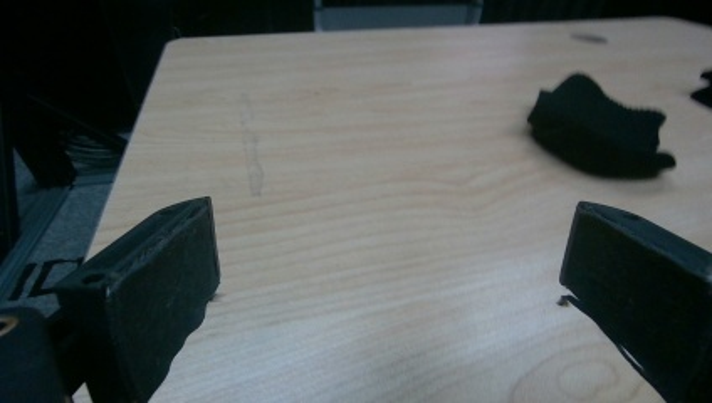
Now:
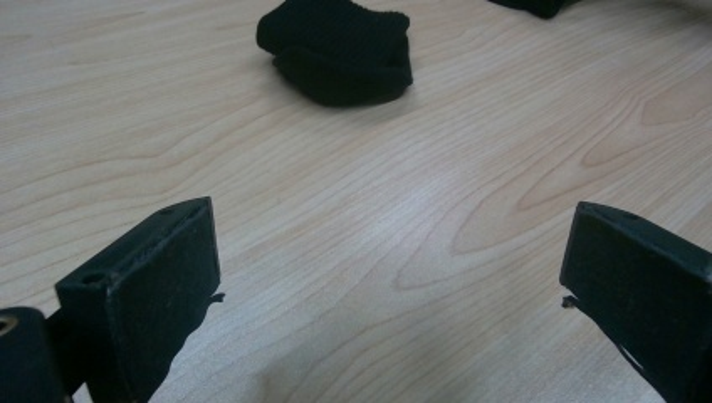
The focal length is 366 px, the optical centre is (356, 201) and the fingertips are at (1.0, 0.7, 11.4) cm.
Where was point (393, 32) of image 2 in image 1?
[653, 126]
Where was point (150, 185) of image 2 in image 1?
[463, 204]
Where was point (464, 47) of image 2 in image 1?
[705, 149]
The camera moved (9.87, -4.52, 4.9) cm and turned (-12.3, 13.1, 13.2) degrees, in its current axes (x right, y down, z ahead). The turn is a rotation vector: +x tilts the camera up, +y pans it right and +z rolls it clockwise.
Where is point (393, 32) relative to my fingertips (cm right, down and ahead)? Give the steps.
Match in image 1: (653, 126)
Lens distortion: small
With the camera's turn undone = (653, 126) rotated by (12.3, -13.1, -13.2) degrees = (521, 2)
Parallax in x = 521 − 393 = 128 px
Pixels from centre = 521 − 356 = 165 px
Depth = (focal length × move right − pixels from centre × move ahead) ÷ parallax = (366 × 9.87 − 165 × 4.9) ÷ 128 = (3612.42 − 808.5) ÷ 128 = 2803.92 ÷ 128 = 21.9 cm
Right of the camera = (x − centre x) × depth ÷ focal length = (393 − 356) × 21.9 ÷ 366 = 2.2 cm
Down from the camera = (y − centre y) × depth ÷ focal length = (32 − 201) × 21.9 ÷ 366 = -10.1 cm
From the fingertips = (right, down, depth) − fingertips = (2.2, -10.1, 21.9) − (1.0, 0.7, 11.4) = (1.2, -10.8, 10.5) cm
Would closing now pinch that exact spot? no
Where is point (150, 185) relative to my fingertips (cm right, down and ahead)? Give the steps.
Match in image 1: (463, 204)
Lens distortion: small
With the camera's turn undone = (463, 204) rotated by (12.3, -13.1, -13.2) degrees = (367, 111)
Parallax in x = 367 − 150 = 217 px
Pixels from centre = 367 − 356 = 11 px
Depth = (focal length × move right − pixels from centre × move ahead) ÷ parallax = (366 × 9.87 − 11 × 4.9) ÷ 217 = (3612.42 − 53.9) ÷ 217 = 3558.52 ÷ 217 = 16.4 cm
Right of the camera = (x − centre x) × depth ÷ focal length = (150 − 356) × 16.4 ÷ 366 = -9.2 cm
Down from the camera = (y − centre y) × depth ÷ focal length = (185 − 201) × 16.4 ÷ 366 = -0.7 cm
From the fingertips = (right, down, depth) − fingertips = (-9.2, -0.7, 16.4) − (1.0, 0.7, 11.4) = (-10.2, -1.4, 5.0) cm
Would closing now pinch that exact spot? no
